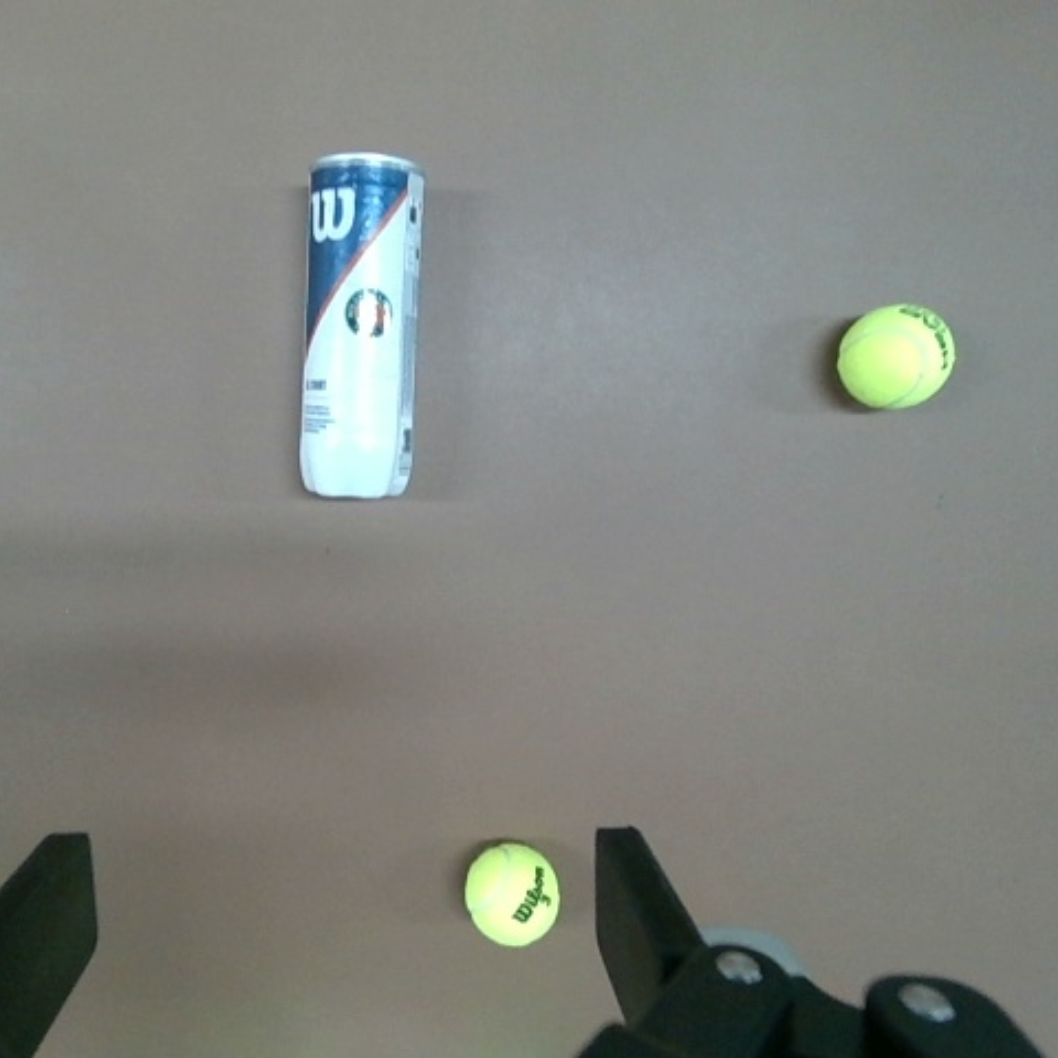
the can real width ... 0.068 m.
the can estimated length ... 0.210 m.
